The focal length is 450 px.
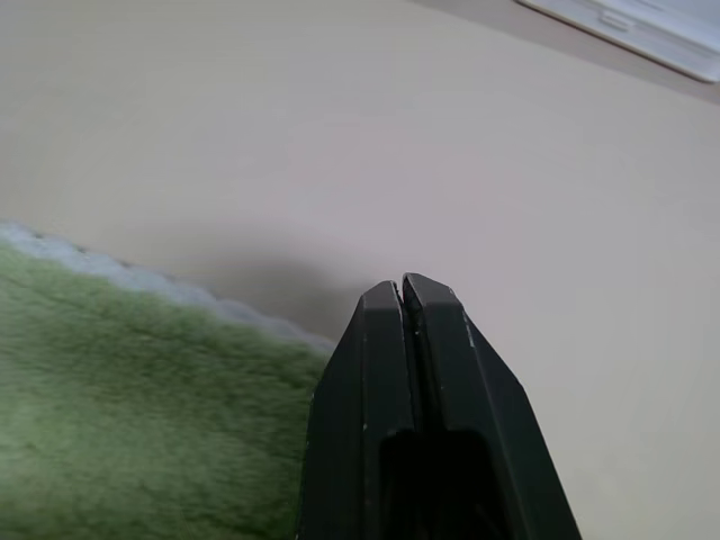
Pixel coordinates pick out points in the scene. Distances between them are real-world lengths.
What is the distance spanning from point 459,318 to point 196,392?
0.050 m

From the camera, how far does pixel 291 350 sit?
86 millimetres

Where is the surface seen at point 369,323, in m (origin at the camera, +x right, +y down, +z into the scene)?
(0.002, 0.009, 0.071)

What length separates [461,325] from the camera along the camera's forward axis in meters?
0.070

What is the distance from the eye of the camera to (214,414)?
80mm

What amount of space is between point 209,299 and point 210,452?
30 millimetres

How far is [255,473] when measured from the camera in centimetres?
7.4

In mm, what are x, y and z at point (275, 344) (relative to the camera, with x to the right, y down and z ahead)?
(-16, 15, 87)

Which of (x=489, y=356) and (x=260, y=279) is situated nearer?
(x=489, y=356)

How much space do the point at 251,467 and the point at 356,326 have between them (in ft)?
0.099

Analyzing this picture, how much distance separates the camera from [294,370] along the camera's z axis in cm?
8.4

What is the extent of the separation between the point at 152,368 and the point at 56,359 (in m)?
0.017

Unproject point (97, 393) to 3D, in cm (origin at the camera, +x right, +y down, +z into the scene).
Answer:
(-4.7, 2.3, 8.0)

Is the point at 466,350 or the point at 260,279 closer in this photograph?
the point at 466,350

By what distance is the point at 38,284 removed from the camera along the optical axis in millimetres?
88

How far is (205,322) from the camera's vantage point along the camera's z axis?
88 millimetres

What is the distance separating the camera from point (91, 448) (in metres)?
0.075

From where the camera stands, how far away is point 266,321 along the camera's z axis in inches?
3.53

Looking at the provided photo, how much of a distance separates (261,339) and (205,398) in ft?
0.049

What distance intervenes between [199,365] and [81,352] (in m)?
0.022

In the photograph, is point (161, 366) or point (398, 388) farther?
point (161, 366)
